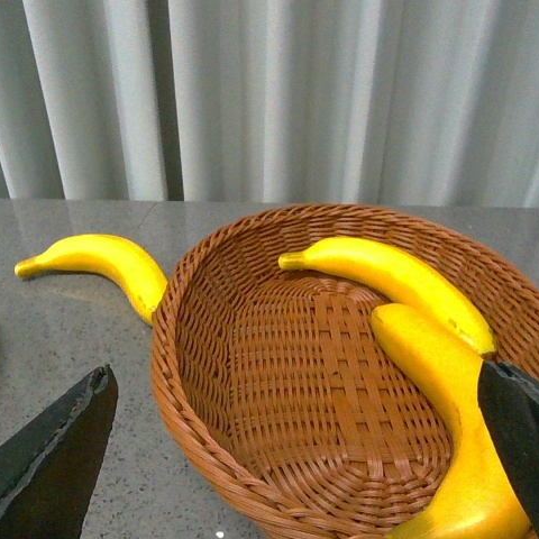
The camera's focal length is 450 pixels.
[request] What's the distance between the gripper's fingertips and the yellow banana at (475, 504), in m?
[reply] 0.143 m
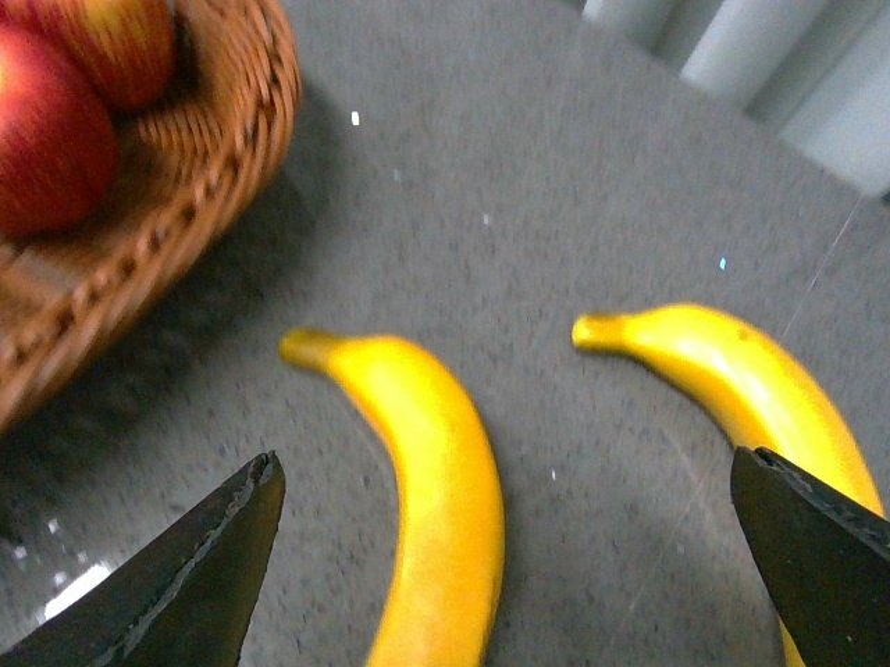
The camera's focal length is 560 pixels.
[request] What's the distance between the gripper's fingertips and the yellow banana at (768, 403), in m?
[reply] 0.163 m
